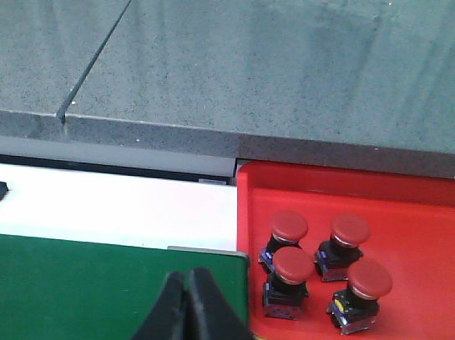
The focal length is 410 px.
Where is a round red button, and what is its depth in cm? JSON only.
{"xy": [294, 264], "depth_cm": 37.4}
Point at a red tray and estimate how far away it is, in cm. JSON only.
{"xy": [409, 210], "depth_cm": 53.9}
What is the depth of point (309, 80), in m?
0.59
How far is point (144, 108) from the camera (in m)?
0.52
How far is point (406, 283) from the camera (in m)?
0.45
